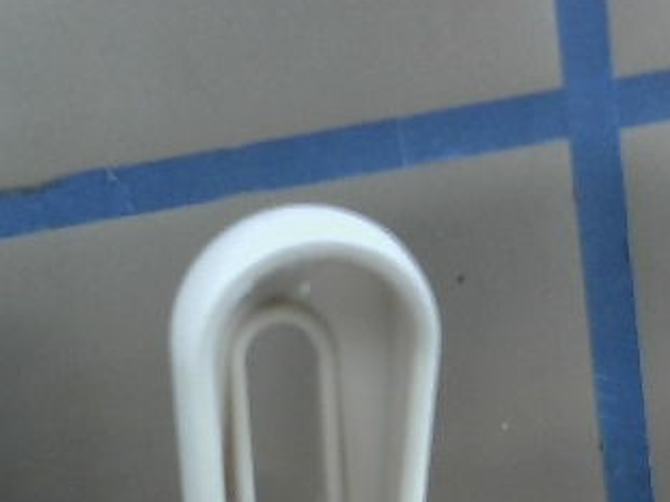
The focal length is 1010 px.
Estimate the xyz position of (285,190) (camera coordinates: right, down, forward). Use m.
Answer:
(-0.010, -0.012, 0.200)

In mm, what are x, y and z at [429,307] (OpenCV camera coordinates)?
(12, 7, 133)

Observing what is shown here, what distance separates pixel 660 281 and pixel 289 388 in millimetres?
77

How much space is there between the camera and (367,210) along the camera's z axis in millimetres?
202

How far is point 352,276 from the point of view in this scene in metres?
0.132

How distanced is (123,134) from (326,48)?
0.138 feet

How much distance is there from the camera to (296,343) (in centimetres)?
20.2

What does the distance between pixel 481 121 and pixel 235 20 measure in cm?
5.1

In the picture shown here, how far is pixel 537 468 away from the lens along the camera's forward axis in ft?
0.696

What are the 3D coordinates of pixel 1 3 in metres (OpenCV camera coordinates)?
(-0.063, -0.047, 0.190)

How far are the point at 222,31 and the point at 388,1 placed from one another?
32mm

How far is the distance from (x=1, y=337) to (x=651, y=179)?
13.3 cm

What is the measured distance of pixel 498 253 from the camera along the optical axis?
0.206 metres

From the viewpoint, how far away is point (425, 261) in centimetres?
20.5

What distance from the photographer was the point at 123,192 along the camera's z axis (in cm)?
19.6

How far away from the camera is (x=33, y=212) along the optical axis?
0.637ft

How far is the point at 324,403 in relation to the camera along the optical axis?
14.3 cm

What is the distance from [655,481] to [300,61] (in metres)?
0.114
